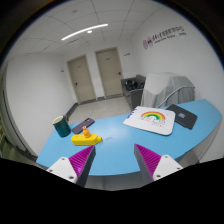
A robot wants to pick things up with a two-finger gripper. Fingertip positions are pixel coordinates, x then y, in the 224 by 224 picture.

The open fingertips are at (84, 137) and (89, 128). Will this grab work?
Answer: Yes

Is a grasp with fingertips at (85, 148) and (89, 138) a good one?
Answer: No

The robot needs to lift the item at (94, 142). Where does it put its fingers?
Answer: [[80, 132], [92, 132]]

